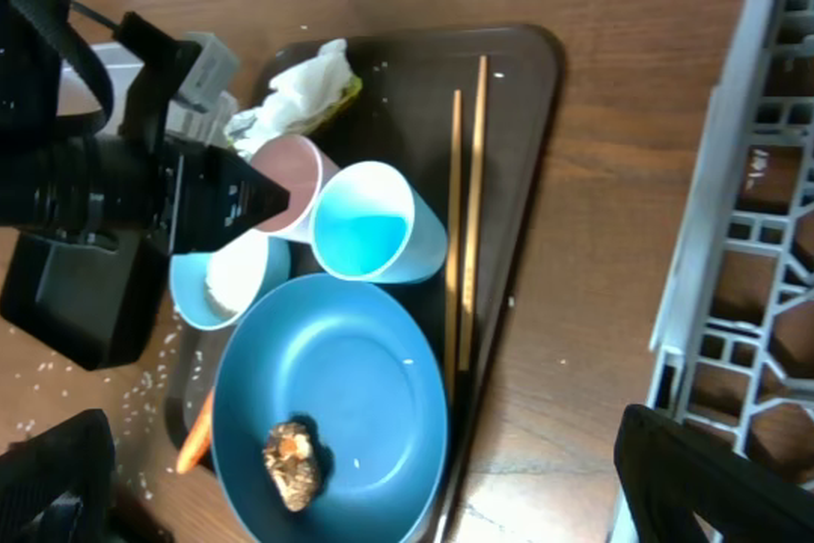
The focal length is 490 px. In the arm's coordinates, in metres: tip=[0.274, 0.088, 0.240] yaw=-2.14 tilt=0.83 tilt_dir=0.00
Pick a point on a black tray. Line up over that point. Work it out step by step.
Black tray: pixel (413, 67)
Going straight down, the gripper lands at: (573, 408)
Error right in the image ≈ -0.102 m
Error up in the image ≈ 0.274 m
Image right, in the arm's axes = (cos(yaw), sin(yaw)) = (cos(-2.14), sin(-2.14)) = (-0.539, -0.842)
Image up, in the arm's axes = (-sin(yaw), cos(yaw)) = (0.842, -0.539)
Move = error right × image right + error up × image up = -0.102 × (-0.539, -0.842) + 0.274 × (0.842, -0.539) = (0.286, -0.062) m
Goal = tip + move = (0.274, 0.088) + (0.286, -0.062) = (0.560, 0.026) m
Distance to move = √(0.286² + (-0.062)²) = 0.293 m
Lined up before moving (within 0.02 m)? 0.293 ≥ 0.02, so no
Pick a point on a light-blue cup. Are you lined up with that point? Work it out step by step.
Light-blue cup: pixel (377, 227)
Going straight down, the gripper lands at: (573, 408)
Error right in the image ≈ -0.117 m
Error up in the image ≈ 0.126 m
Image right, in the arm's axes = (cos(yaw), sin(yaw)) = (cos(-2.14), sin(-2.14)) = (-0.539, -0.842)
Image up, in the arm's axes = (-sin(yaw), cos(yaw)) = (0.842, -0.539)
Move = error right × image right + error up × image up = -0.117 × (-0.539, -0.842) + 0.126 × (0.842, -0.539) = (0.169, 0.031) m
Goal = tip + move = (0.274, 0.088) + (0.169, 0.031) = (0.443, 0.119) m
Distance to move = √(0.169² + 0.031²) = 0.172 m
Lined up (within 0.02 m)? 0.172 ≥ 0.02, so no
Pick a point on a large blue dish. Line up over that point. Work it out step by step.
Large blue dish: pixel (330, 367)
Going straight down, the gripper lands at: (573, 408)
Error right in the image ≈ -0.180 m
Error up in the image ≈ 0.027 m
Image right, in the arm's axes = (cos(yaw), sin(yaw)) = (cos(-2.14), sin(-2.14)) = (-0.539, -0.842)
Image up, in the arm's axes = (-sin(yaw), cos(yaw)) = (0.842, -0.539)
Move = error right × image right + error up × image up = -0.180 × (-0.539, -0.842) + 0.027 × (0.842, -0.539) = (0.120, 0.137) m
Goal = tip + move = (0.274, 0.088) + (0.120, 0.137) = (0.394, 0.225) m
Distance to move = √(0.120² + 0.137²) = 0.182 m
Lined up before moving (within 0.02 m)? 0.182 ≥ 0.02, so no
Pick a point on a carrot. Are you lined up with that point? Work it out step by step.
Carrot: pixel (196, 445)
Going straight down, the gripper lands at: (573, 408)
Error right in the image ≈ -0.307 m
Error up in the image ≈ -0.040 m
Image right, in the arm's axes = (cos(yaw), sin(yaw)) = (cos(-2.14), sin(-2.14)) = (-0.539, -0.842)
Image up, in the arm's axes = (-sin(yaw), cos(yaw)) = (0.842, -0.539)
Move = error right × image right + error up × image up = -0.307 × (-0.539, -0.842) + (-0.040) × (0.842, -0.539) = (0.132, 0.280) m
Goal = tip + move = (0.274, 0.088) + (0.132, 0.280) = (0.406, 0.368) m
Distance to move = √(0.132² + 0.280²) = 0.310 m
Lined up (within 0.02 m)? 0.310 ≥ 0.02, so no
